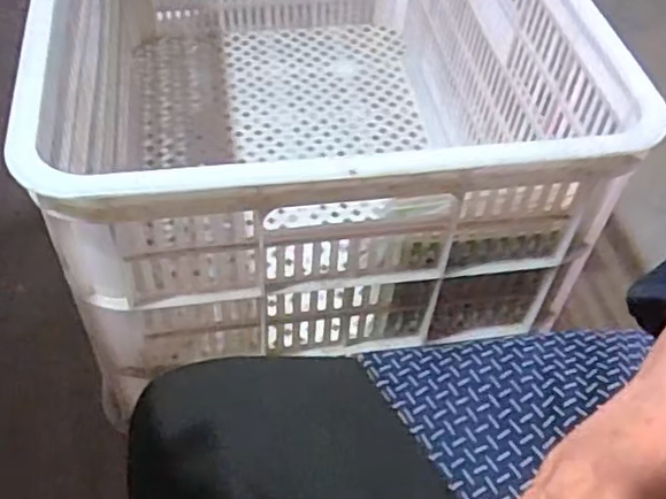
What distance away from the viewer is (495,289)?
0.583m

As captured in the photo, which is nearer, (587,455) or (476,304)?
(587,455)

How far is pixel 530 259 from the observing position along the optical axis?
0.553 meters

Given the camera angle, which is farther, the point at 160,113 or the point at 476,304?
the point at 160,113

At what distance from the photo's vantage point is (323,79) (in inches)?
37.49

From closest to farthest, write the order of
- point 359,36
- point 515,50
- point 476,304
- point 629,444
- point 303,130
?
point 629,444 < point 476,304 < point 515,50 < point 303,130 < point 359,36

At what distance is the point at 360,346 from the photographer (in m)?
0.609

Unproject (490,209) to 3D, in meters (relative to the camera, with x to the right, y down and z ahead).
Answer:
(0.106, -0.027, 0.502)

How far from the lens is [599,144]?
1.500 feet

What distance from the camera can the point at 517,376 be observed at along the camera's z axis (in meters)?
0.456

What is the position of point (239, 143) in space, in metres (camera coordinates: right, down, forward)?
(-0.110, -0.126, 0.869)

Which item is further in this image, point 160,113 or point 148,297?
point 160,113

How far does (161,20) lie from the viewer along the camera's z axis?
3.213 feet

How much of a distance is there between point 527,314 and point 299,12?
0.578 metres

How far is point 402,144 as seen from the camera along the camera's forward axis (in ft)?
2.928

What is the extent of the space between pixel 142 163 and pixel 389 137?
0.292m

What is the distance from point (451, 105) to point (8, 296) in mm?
696

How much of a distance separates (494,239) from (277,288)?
0.158 m

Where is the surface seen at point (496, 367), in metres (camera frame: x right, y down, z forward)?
(0.099, 0.071, 0.463)

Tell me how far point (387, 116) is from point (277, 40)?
0.672ft

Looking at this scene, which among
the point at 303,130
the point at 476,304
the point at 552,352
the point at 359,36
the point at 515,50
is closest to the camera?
the point at 552,352

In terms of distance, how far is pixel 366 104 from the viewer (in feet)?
3.042

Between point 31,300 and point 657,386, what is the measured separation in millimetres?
975
